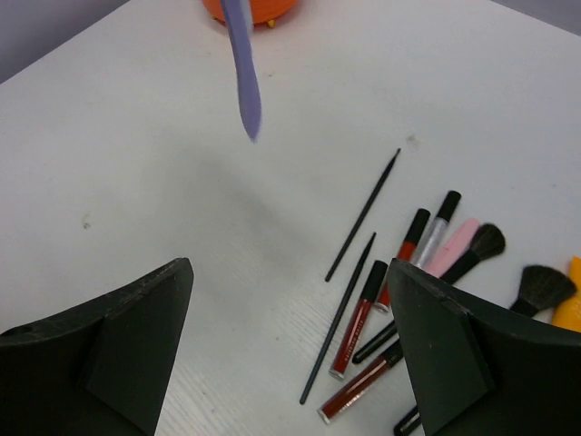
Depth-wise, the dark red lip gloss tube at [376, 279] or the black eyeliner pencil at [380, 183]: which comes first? The dark red lip gloss tube
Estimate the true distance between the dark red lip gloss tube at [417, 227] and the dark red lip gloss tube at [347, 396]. About 15.6 centimetres
